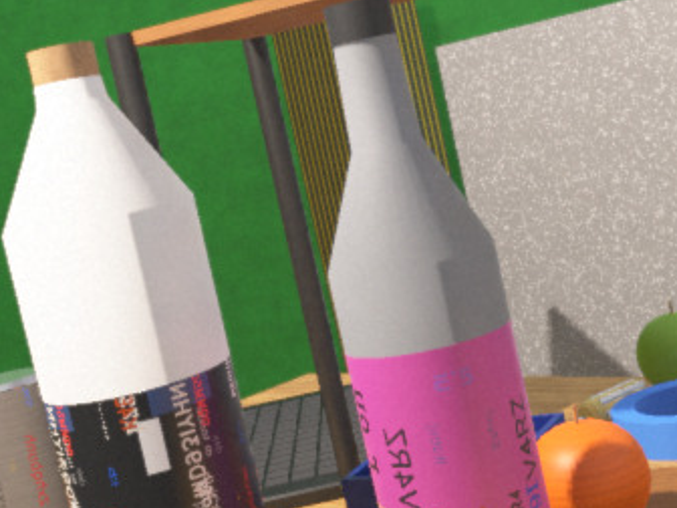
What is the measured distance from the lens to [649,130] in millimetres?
1330

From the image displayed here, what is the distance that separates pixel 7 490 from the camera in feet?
3.016

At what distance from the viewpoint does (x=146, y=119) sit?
2.279 ft

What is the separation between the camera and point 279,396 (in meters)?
1.280

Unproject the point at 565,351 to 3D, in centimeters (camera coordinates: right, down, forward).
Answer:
(25.7, 11.1, 148.5)

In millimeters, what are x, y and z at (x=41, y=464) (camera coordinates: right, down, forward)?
(-205, 145, 926)

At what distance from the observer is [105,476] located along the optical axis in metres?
0.589

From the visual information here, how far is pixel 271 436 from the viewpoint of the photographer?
1066mm

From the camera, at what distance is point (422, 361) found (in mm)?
557

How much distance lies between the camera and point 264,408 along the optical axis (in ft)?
3.862

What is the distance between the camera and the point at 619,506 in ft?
2.197
